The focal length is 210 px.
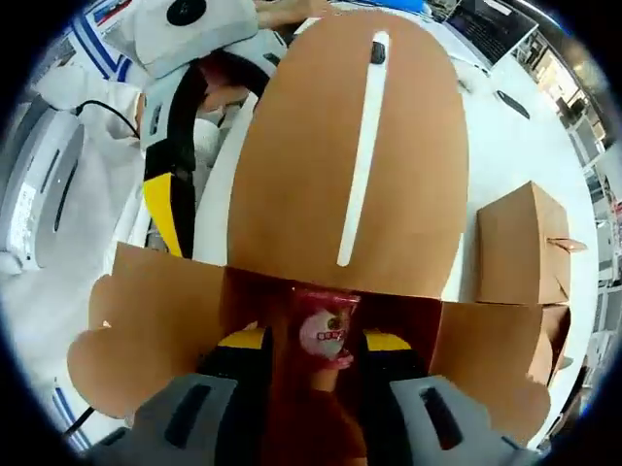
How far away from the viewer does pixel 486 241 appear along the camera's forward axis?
0.145 meters

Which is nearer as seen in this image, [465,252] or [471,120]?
[465,252]

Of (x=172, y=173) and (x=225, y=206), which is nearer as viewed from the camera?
(x=172, y=173)

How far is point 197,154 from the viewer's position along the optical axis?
0.322 meters

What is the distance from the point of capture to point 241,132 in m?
0.194

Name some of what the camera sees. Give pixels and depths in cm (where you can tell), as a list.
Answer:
- red packet (325, 335): 12.3 cm
- closed box (525, 248)

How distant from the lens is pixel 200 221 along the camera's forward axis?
17.4 cm

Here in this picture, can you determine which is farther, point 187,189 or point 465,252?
point 465,252

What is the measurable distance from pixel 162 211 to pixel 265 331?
81mm

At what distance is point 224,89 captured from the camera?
0.118 meters

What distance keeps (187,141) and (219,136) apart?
1.070 ft

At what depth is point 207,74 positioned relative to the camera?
0.315 ft

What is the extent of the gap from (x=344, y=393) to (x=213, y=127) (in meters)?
0.455

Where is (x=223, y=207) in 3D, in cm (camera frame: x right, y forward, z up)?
(-8.4, 17.5, 2.5)

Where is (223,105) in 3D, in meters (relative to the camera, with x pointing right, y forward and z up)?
(-0.078, 0.137, 0.110)

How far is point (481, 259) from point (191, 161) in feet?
0.823

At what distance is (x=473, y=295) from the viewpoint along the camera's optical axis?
0.148 metres

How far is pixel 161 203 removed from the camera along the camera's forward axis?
0.259 feet
